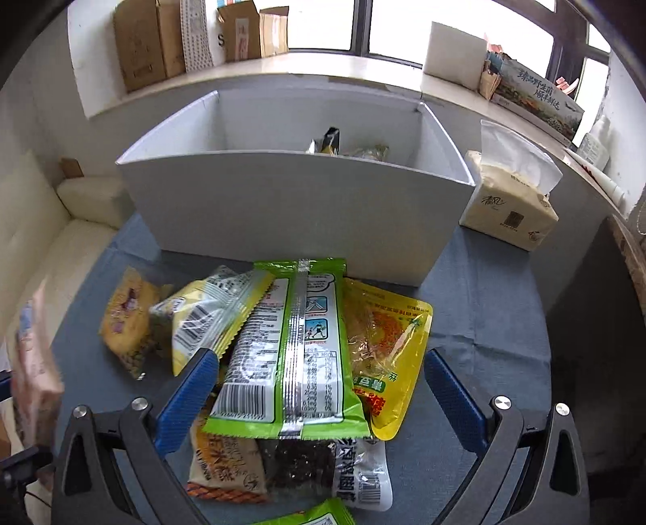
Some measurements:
Camera-to-dark packet @ 323,464 range?
About 12.9 centimeters.

Roughly how much farther back than the white box @ 282,210 is the tissue pack @ 509,206?
About 5.2 centimeters.

Say whether the yellow pouch @ 383,343 sits closer to the lens than the spot at 224,314 does.
No.

Who's farther from the camera here, the spot at 501,334 or the spot at 223,286?
The spot at 501,334.

Tell me the distance from the camera to the spot at 416,383.
About 17.6 centimeters.

If you stretched a string from the white box @ 282,210 straight to the yellow pouch @ 383,343, how long would it be?
About 12.3 centimeters.

